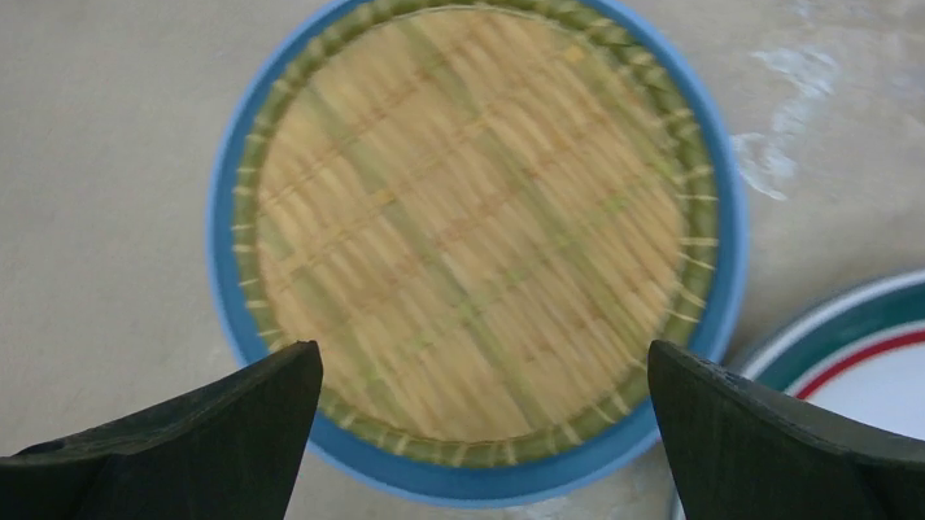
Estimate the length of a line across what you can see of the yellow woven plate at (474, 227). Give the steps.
Physical span ≈ 17.7 cm
Edges: (323, 33), (631, 409)
Span in pixels = √((631 − 323)² + (409 − 33)²) = 486 px
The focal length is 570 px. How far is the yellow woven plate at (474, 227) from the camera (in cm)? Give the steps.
Depth = focal length × physical span / span in pixels = 570 × 17.7 / 486 = 20.8 cm
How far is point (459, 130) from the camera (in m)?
0.216
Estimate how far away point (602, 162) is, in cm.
20.7
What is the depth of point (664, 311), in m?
0.198
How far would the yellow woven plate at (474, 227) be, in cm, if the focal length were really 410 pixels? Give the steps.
Depth = focal length × physical span / span in pixels = 410 × 17.7 / 486 = 14.9 cm
